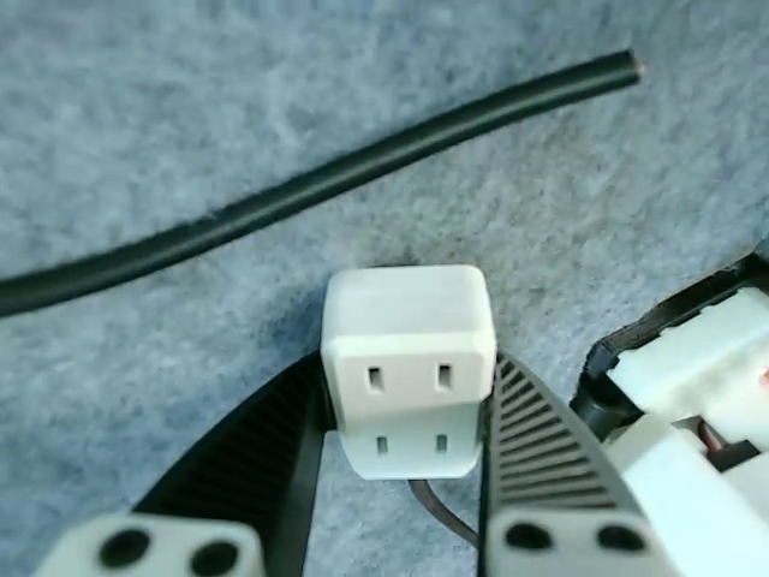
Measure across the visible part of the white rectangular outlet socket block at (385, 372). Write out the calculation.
Real span ≈ 3.2 cm
Edge pixels: (326, 372), (493, 372)
Span in the image = 493 − 326 = 167 px
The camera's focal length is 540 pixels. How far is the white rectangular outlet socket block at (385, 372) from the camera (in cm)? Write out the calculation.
Depth = focal length × real span / span in the image = 540 × 3.2 / 167 = 10.3 cm
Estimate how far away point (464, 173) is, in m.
0.112
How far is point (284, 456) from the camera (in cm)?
9.7
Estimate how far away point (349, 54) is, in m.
0.088
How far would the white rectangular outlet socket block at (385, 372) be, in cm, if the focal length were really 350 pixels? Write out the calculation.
Depth = focal length × real span / span in the image = 350 × 3.2 / 167 = 6.7 cm
